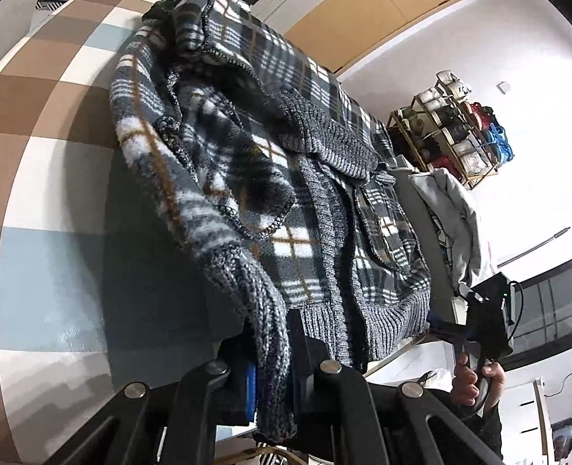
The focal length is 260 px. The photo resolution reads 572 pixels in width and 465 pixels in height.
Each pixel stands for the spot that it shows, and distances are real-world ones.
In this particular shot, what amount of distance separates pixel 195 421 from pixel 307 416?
32mm

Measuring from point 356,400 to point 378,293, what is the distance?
0.24 metres

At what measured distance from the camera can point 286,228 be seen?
8.51 inches

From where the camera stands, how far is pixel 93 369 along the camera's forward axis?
0.301ft

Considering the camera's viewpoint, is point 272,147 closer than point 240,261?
No

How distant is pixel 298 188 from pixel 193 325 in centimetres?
15.8

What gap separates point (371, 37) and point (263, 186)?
2.15 metres

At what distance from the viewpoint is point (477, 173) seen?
1.15 meters

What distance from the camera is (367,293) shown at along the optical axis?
0.883 feet

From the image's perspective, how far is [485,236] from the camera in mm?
471

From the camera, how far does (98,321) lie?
4.10 inches

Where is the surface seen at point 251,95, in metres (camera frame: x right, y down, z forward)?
(-0.032, -0.131, 0.229)

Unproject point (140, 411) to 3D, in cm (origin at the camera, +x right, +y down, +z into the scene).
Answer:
(-4.0, 4.9, 5.3)

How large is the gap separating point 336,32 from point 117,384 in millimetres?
2193

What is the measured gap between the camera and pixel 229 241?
0.10 meters

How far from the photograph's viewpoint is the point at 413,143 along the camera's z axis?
139.3cm

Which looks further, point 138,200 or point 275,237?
point 275,237

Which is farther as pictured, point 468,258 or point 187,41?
point 468,258

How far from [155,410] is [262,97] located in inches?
9.99

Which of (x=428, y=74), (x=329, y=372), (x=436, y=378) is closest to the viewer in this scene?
(x=329, y=372)

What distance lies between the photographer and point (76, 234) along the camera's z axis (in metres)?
0.11

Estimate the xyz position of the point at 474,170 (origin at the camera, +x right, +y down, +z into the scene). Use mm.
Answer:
(1016, -352, 1148)

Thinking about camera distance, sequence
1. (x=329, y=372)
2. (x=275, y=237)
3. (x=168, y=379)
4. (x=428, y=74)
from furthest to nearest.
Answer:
(x=428, y=74) → (x=275, y=237) → (x=168, y=379) → (x=329, y=372)
